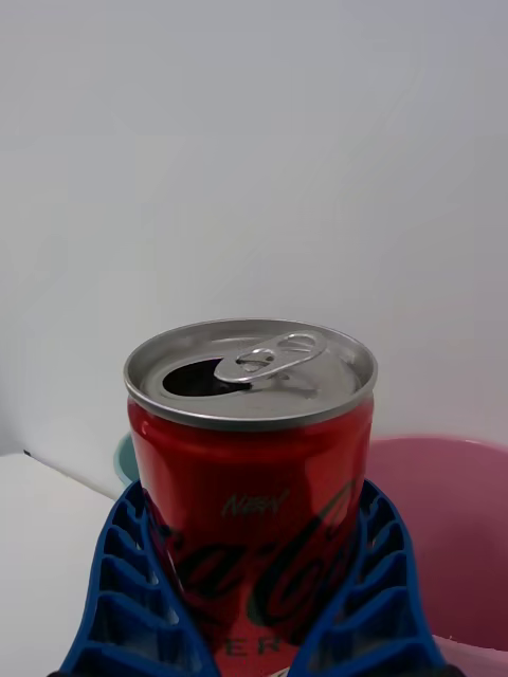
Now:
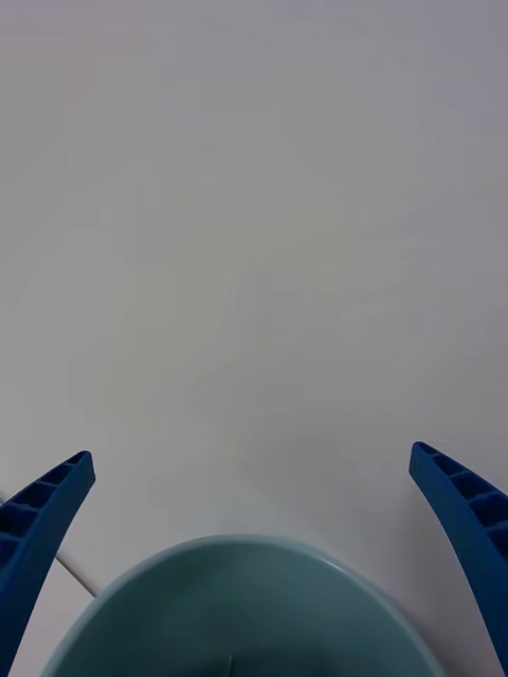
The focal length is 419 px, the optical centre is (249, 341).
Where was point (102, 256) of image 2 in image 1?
[126, 271]
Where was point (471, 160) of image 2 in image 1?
[258, 172]
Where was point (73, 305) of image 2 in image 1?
[115, 306]
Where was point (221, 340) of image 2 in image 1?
[191, 290]
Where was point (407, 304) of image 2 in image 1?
[257, 238]
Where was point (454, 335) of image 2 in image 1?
[277, 244]
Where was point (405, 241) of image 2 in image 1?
[248, 211]
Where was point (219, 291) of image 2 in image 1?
[184, 265]
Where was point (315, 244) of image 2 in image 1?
[217, 226]
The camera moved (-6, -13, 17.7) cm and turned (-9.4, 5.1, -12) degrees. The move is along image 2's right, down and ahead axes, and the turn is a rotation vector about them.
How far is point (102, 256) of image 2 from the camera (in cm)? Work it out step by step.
In image 1: (126, 271)
Lens distortion: small
Without the rotation = (126, 271) rotated by (9.4, -5.1, 12) degrees = (104, 164)
Disparity in y = 164 - 256 = -92 px
Pixels from centre = 164 - 341 = -177 px
Depth = (focal length · move down - pixels from centre · move ahead) / disparity = (419 · (-13) - (-177) · 17.7) / (-92) = (-5447 - (-3132.9)) / (-92) = -2314.1 / (-92) = 25.2 cm
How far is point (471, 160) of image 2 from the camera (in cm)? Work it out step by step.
In image 1: (258, 172)
Lens distortion: small
Without the rotation = (258, 172) rotated by (9.4, -5.1, 12) degrees = (266, 89)
Disparity in x = 266 - 471 = -205 px
Pixels from centre = 266 - 249 = 17 px
Depth = (focal length · move right - pixels from centre · move ahead) / disparity = (419 · (-6) - 17 · 17.7) / (-205) = (-2514 - 300.9) / (-205) = -2814.9 / (-205) = 13.7 cm
